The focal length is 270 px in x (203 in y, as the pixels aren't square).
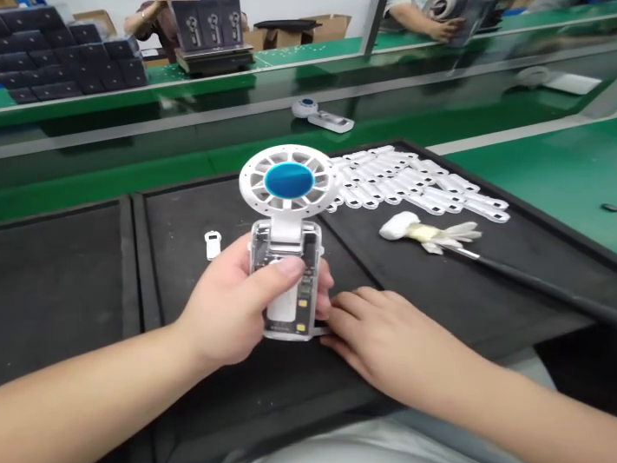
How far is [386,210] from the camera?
1.517ft

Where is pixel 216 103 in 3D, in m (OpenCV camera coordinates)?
(-0.400, -0.763, 1.066)

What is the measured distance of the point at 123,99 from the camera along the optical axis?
0.806m

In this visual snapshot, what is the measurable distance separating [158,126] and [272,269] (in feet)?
3.437

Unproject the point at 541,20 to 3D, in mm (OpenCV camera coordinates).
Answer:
(1359, -1652, 1714)

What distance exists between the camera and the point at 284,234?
17.8 cm

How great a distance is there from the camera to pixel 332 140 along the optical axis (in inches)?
25.80

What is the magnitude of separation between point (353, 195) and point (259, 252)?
321 mm

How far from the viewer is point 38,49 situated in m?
0.565

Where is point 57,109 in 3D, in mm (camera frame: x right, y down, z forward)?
(-953, -613, 766)

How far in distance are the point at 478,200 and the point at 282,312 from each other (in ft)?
1.393

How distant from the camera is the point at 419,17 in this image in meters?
1.222

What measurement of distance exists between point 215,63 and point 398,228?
1.024 metres

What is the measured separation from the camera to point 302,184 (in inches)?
6.19

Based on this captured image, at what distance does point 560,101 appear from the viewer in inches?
34.71

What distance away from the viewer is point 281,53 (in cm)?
110.4

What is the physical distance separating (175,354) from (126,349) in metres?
0.044
